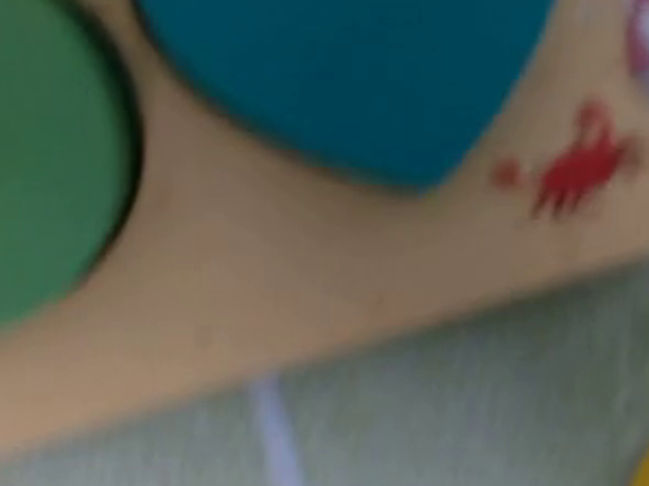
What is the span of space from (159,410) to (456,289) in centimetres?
3.1

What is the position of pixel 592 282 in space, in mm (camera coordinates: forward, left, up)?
(128, -26, -4)

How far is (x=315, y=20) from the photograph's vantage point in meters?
0.112

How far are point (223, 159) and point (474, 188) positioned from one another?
0.074 ft

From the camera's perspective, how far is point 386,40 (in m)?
0.112

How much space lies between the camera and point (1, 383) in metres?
0.124

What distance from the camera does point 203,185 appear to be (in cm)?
12.0

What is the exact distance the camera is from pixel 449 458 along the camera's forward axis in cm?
13.1

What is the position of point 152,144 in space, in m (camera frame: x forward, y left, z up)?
(0.119, 0.015, 0.009)

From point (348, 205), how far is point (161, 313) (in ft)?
0.064

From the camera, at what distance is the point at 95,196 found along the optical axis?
11.5cm

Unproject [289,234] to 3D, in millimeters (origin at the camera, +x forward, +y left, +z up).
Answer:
(121, 3, 1)

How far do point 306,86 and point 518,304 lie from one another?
0.105ft

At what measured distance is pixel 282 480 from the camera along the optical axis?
0.131 m

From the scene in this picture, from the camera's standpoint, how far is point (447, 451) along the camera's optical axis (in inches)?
5.14

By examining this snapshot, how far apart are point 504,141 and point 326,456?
0.036m

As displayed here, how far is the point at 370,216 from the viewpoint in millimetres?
121

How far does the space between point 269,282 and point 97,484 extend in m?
0.028
